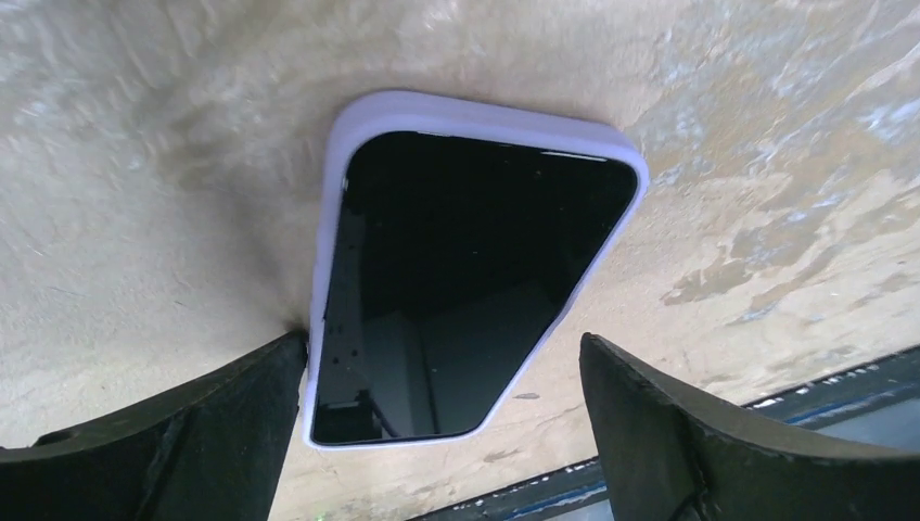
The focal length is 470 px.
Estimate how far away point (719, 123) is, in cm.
11.9
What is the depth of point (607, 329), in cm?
18.9
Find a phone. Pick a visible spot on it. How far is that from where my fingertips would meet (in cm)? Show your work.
Where the fingertips would meet: pixel (442, 341), depth ~ 14.8 cm
Phone: pixel (484, 194), depth ~ 10.7 cm
Ahead = object depth - fingertip depth = 10.7 - 14.8 = -4.1 cm
Right of the fingertips ~ 1.2 cm
Down from the fingertips ~ -4.0 cm
Distance = sqrt(ahead**2 + right**2 + down**2) = sqrt((-4.1)**2 + 1.2**2 + (-4.0)**2) = 5.9 cm
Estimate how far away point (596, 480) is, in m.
0.358
